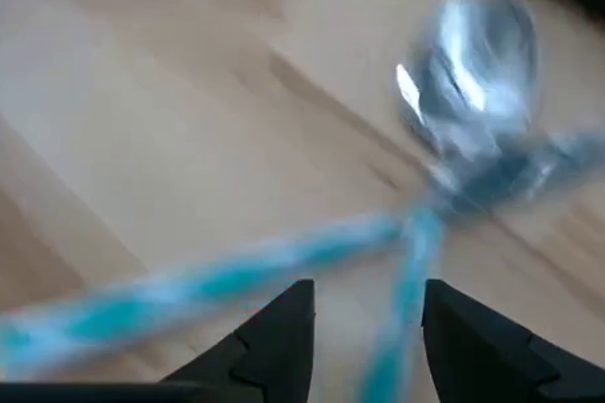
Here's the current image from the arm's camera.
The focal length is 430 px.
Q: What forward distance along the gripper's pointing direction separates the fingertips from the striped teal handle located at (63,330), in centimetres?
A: 0.7 centimetres
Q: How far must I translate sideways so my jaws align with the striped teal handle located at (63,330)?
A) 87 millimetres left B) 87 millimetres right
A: A) 87 millimetres left
